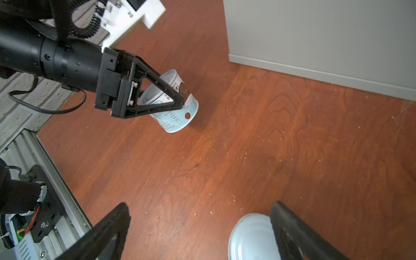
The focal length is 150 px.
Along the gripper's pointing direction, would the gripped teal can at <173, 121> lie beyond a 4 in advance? yes
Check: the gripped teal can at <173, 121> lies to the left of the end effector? yes
